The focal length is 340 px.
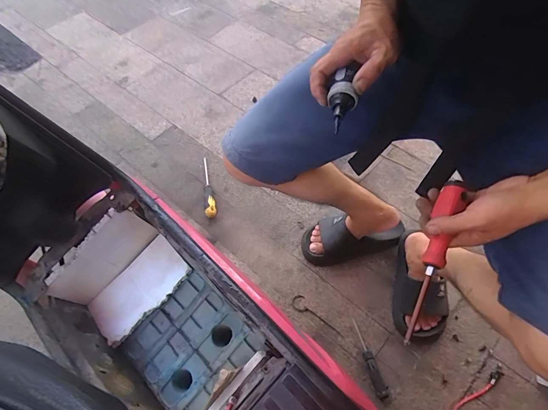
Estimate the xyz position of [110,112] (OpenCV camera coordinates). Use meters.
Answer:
(-0.546, -0.304, 1.143)

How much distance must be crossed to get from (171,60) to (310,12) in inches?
24.20

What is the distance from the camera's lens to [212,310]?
576 mm

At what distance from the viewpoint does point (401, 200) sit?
966 millimetres

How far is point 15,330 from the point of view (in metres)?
0.75

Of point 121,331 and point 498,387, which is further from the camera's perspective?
point 498,387

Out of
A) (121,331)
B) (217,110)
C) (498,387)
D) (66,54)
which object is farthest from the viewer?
(66,54)

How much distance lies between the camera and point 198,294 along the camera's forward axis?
0.60 meters

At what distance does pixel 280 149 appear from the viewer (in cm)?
57.3

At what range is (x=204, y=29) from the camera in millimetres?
1420

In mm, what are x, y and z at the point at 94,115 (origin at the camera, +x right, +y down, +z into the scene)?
(-600, -295, 1145)

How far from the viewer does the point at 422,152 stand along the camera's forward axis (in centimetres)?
103.5

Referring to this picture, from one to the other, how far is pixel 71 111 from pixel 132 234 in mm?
781

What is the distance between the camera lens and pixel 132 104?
1.18 meters

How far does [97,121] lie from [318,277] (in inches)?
34.26

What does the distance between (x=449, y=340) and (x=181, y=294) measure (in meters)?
0.58

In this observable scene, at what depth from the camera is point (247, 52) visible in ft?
4.40

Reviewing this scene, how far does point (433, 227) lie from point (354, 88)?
18.9cm

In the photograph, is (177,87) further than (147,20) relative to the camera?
No

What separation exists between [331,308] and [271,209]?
30.9 centimetres

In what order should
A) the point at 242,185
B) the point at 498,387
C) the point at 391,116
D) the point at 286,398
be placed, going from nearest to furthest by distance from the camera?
the point at 286,398 < the point at 391,116 < the point at 498,387 < the point at 242,185

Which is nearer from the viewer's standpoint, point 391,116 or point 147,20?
point 391,116

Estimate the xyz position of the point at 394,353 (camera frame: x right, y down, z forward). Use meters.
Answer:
(0.261, 0.325, 0.741)
